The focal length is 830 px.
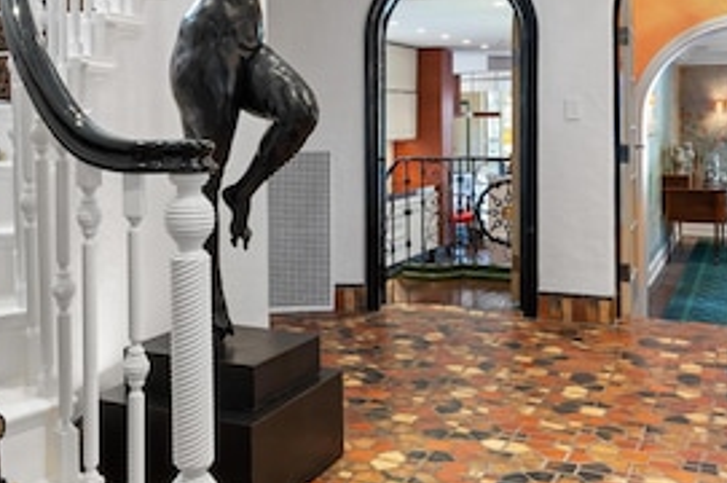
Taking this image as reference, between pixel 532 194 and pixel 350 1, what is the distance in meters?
1.73

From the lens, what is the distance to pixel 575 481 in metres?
2.99

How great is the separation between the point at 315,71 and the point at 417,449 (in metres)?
3.05

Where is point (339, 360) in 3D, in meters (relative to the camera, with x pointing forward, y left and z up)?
(4.36, 0.14, -0.59)

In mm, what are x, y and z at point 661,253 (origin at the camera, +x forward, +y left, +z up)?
(10621, -3522, -77)

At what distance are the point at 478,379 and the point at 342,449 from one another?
114 cm

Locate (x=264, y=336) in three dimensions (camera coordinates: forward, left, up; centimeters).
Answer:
(299, 36, -33)

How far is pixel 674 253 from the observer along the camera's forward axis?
1161 cm

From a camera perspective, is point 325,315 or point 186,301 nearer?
point 186,301

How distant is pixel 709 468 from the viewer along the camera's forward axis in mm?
3152

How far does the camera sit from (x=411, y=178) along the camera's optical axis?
13.1 m

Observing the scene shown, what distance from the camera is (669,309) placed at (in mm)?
7330

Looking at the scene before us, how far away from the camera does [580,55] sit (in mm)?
5141

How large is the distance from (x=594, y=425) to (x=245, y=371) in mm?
1594

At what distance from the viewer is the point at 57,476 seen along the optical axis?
2.02 metres

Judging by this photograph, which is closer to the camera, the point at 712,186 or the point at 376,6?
the point at 376,6

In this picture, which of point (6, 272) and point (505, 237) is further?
point (505, 237)

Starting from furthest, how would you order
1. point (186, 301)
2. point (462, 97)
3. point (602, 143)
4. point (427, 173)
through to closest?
point (462, 97) > point (427, 173) > point (602, 143) > point (186, 301)

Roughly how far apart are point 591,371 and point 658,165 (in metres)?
7.67

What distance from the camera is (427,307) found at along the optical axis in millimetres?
5704

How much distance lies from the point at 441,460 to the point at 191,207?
67.7 inches

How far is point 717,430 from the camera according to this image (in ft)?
11.6

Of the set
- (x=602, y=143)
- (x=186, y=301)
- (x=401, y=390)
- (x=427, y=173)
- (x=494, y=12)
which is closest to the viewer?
(x=186, y=301)
